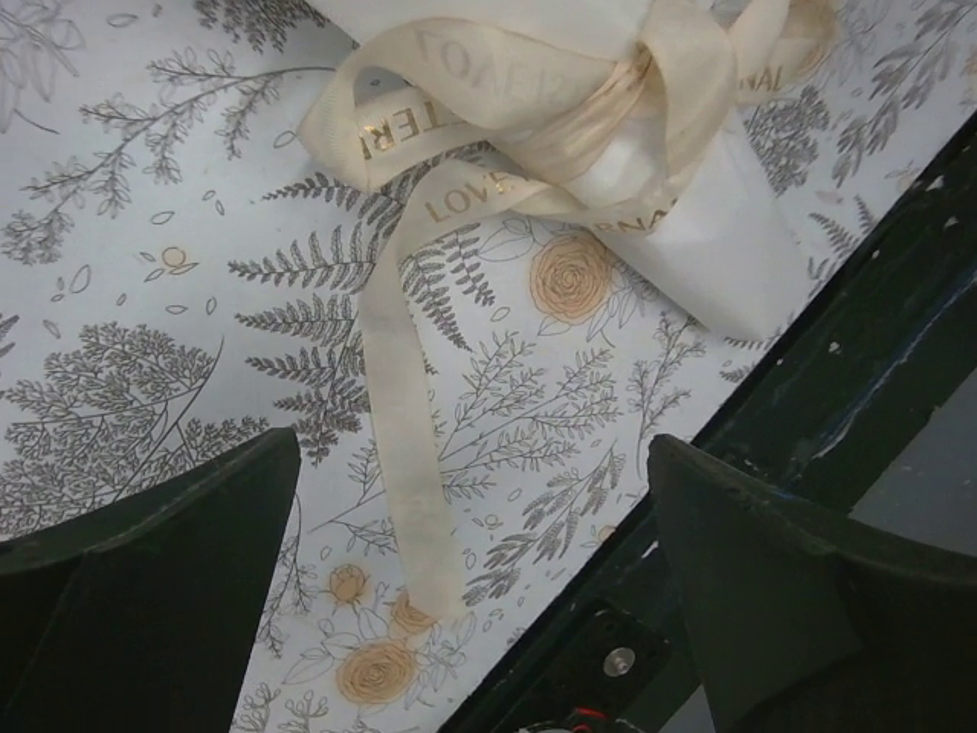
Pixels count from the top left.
- Horizontal alignment with the cream ribbon requires moving which way, left or right? Tell me briefly.
- I'm going with right.
- how much further does the gripper need to advance to be level with the cream ribbon
Tell me briefly.
- Looks like 9 centimetres.
